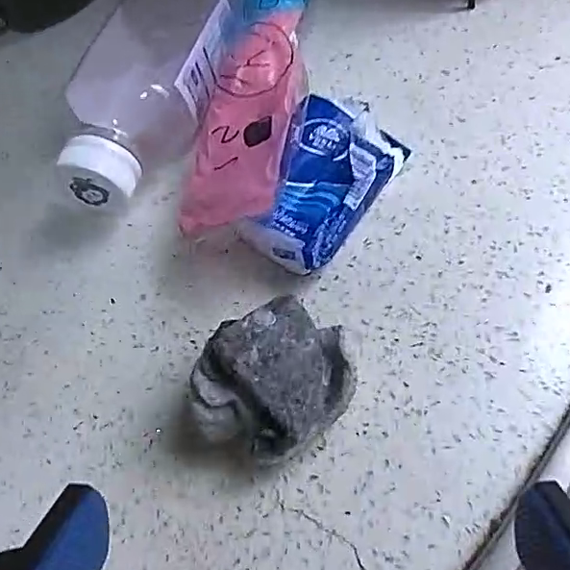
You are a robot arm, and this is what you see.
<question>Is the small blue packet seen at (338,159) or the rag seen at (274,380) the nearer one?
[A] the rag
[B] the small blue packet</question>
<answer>[A] the rag</answer>
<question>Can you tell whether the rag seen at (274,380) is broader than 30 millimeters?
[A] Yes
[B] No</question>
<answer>[A] Yes</answer>
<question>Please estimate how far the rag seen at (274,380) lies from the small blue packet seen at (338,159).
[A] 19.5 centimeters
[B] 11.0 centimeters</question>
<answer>[B] 11.0 centimeters</answer>
